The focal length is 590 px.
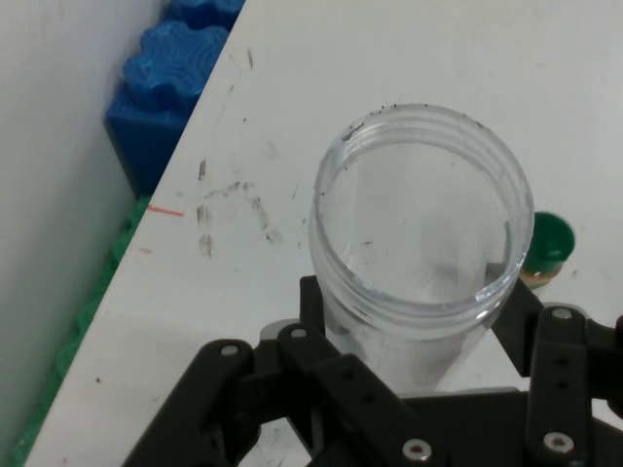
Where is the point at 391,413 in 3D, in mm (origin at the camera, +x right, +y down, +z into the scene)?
(14, 32, 105)

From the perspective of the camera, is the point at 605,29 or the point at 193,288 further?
the point at 605,29

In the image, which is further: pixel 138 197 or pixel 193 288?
pixel 138 197

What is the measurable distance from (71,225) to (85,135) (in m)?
0.098

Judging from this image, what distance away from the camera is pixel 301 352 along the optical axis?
0.451 ft

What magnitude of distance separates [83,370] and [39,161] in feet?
0.799

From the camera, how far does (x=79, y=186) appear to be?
64.5 centimetres

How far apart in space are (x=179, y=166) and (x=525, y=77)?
354mm

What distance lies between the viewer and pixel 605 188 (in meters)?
0.521

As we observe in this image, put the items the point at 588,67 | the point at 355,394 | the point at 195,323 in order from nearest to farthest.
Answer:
1. the point at 355,394
2. the point at 195,323
3. the point at 588,67

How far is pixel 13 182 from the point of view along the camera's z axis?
54.3 cm

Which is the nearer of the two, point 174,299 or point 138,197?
point 174,299

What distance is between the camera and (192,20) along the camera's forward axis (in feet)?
2.410

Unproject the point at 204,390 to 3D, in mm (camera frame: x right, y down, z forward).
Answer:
(-23, 34, 126)

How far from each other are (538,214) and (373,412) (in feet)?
1.027

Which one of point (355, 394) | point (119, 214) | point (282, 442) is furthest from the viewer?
point (119, 214)

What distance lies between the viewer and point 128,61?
0.667 meters

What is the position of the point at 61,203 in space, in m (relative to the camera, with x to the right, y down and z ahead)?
(-0.262, -0.031, 0.621)

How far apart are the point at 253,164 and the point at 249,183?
0.021m

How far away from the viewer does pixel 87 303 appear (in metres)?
0.695

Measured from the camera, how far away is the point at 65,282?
65.2cm

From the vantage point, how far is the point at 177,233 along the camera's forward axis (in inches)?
19.30

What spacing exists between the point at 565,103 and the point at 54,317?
572mm
